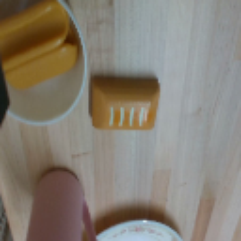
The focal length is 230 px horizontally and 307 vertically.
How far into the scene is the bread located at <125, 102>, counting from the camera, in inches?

Roughly 12.2 in.

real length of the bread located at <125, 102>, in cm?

Roughly 8.9 cm.

